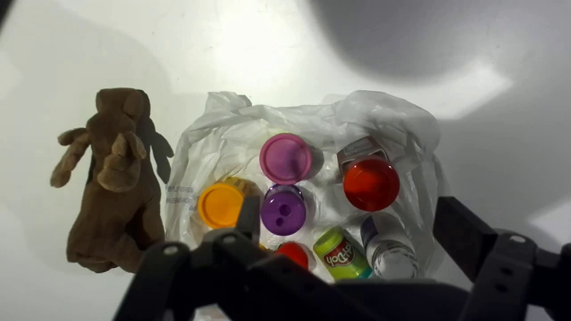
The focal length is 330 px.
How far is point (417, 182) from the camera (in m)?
0.326
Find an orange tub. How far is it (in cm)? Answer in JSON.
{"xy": [220, 205], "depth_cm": 33.7}
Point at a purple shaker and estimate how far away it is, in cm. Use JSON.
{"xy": [283, 213], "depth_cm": 32.1}
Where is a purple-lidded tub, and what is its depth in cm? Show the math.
Location: (285, 158)
Opposite edges: (259, 158), (312, 158)
Size in pixels = 312 − 259 = 53 px
Real size ≈ 5.1 cm
Distance = focal length × real size ÷ size in pixels = 330 × 5.1 ÷ 53 = 31.8 cm
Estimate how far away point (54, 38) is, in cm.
37.1
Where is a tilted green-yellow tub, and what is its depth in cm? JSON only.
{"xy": [340, 255], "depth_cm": 34.7}
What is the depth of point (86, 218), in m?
0.328
